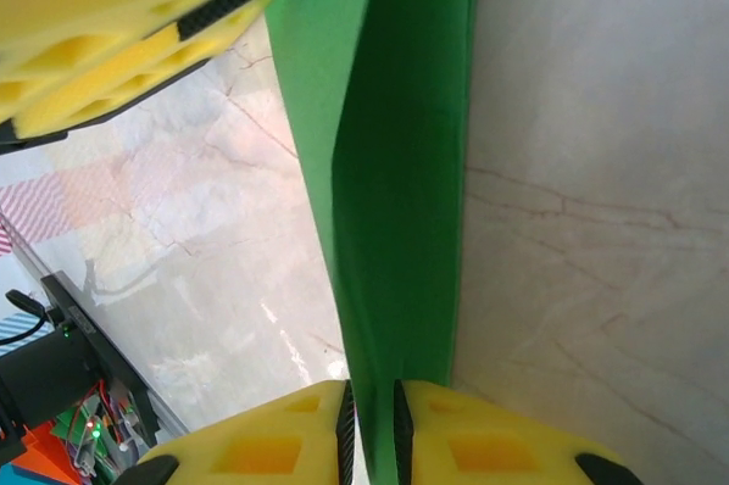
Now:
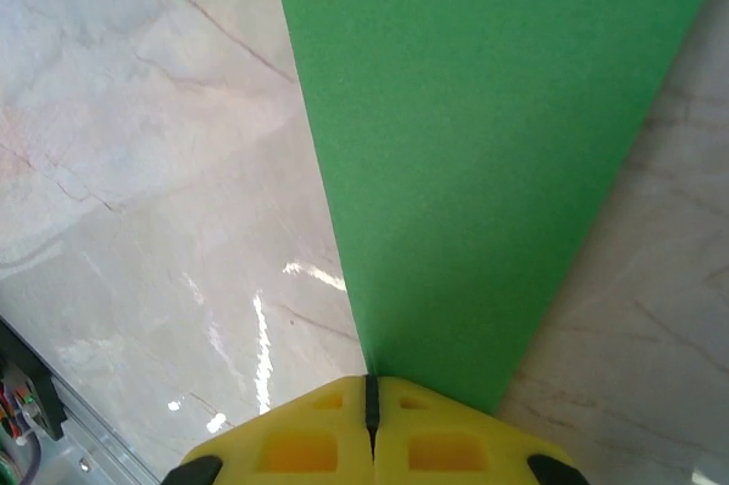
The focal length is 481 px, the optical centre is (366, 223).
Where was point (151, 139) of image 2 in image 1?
[217, 203]
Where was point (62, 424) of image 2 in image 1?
[156, 434]
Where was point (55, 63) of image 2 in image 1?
[149, 143]
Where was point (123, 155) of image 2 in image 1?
[198, 213]
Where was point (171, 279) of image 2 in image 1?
[235, 312]
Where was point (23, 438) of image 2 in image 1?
[125, 444]
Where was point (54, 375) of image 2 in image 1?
[149, 390]
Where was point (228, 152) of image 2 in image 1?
[271, 216]
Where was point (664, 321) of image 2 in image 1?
[579, 359]
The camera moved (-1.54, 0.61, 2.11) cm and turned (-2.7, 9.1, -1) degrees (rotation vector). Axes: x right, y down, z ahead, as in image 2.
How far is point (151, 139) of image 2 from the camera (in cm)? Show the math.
Match in image 1: (217, 203)
Lens distortion: small
With the camera's turn undone = (217, 203) rotated by (2.7, -9.1, 1) degrees = (128, 175)
Parallax in y = 175 - 139 = 36 px
Pixels from centre = 175 - 223 = -48 px
Depth = (focal length * move down - pixels from centre * move ahead) / parallax = (481 * 0.61 - (-48) * 2.11) / 36 = (293.41 - (-101.28)) / 36 = 394.69 / 36 = 11.0 cm
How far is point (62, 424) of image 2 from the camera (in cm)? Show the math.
Match in image 1: (156, 434)
Lens distortion: small
With the camera's turn undone = (156, 434) rotated by (2.7, -9.1, 1) degrees = (59, 420)
Parallax in y = 420 - 424 = -4 px, too small to triangulate
Depth by eye ~ 31.3 cm
